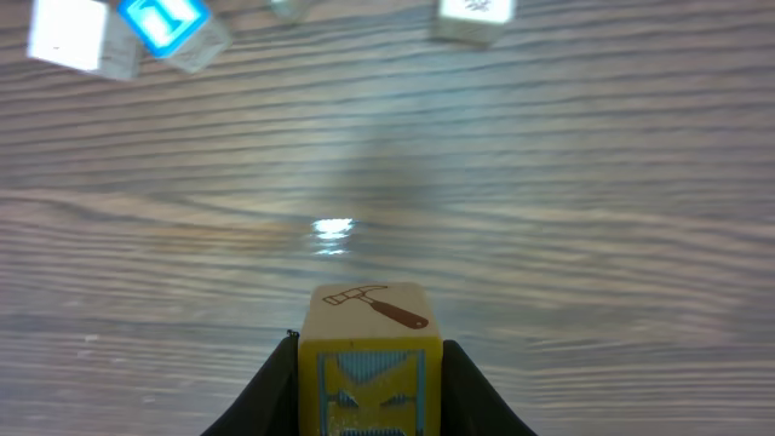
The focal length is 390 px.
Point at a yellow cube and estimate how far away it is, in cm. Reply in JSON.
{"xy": [369, 340], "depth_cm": 7.9}
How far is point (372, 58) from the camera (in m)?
0.204
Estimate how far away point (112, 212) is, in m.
0.217
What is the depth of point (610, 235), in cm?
21.0
